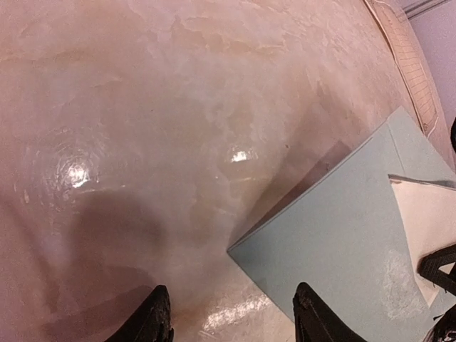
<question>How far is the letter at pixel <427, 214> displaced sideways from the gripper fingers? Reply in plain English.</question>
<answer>To be in line with the letter at pixel <427, 214>, the fingertips should slide 135 mm right.</answer>
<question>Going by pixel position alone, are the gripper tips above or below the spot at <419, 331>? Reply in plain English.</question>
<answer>The gripper tips appear above the spot at <419, 331> in the photo.</answer>
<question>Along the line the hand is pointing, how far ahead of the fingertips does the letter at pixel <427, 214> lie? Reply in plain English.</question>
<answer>Counting only the direction the gripper points, the letter at pixel <427, 214> is ahead of the jaw tips by 43 mm.</answer>
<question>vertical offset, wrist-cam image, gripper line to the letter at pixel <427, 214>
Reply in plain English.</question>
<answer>On the wrist cam picture, the letter at pixel <427, 214> is away from where the fingers aim, vertically, by 2 mm up.</answer>
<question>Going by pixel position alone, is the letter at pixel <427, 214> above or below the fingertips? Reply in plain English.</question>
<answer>In the 2D image, the letter at pixel <427, 214> is above the fingertips.</answer>
